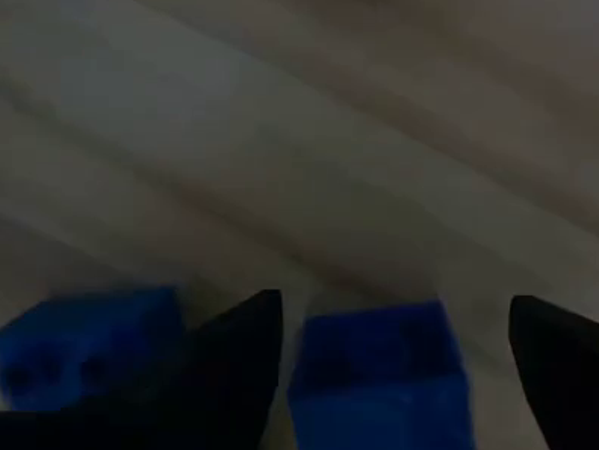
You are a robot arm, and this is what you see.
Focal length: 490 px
Is the blue brick seen at (381,382) nearer to the camera than the spot at pixel (91,284), or the other way round? The blue brick seen at (381,382).
What distance is the spot at pixel (412,28) from the camera at? 0.099 m.
What distance is the spot at pixel (232,285) from the camera at? 0.118 m.
what's the real distance the spot at pixel (412,28) to the blue brick seen at (381,382) 0.070 m.
How far off is the spot at pixel (262,61) from the spot at pixel (124,6)? 0.030 m.
How far from the camera would you say the spot at pixel (26,5) is? 0.108 m.
Tell me how far into the scene the spot at pixel (124,6) sits, measured from the camera. 0.105 m.
Work out how far the spot at pixel (357,193) is from the camera's viewpoint. 0.109 m.
